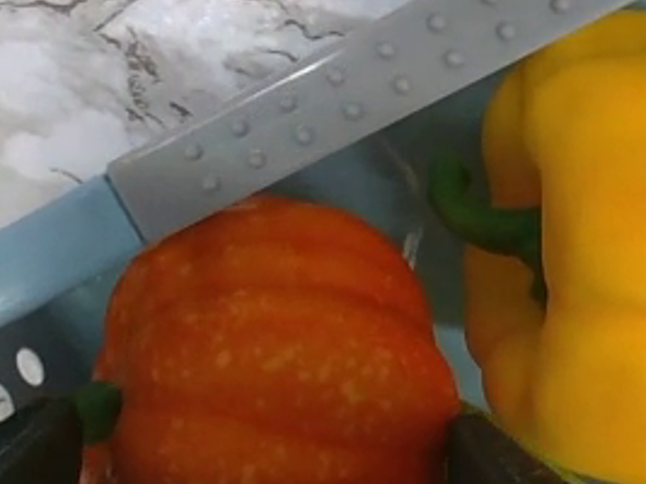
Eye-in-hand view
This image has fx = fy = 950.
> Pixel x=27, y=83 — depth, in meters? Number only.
0.197
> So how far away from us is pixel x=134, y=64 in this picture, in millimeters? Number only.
195
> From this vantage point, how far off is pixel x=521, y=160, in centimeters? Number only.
15.0
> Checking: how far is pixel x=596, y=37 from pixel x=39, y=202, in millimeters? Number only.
121
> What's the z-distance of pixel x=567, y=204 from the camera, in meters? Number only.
0.128
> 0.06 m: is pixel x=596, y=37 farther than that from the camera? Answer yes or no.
yes
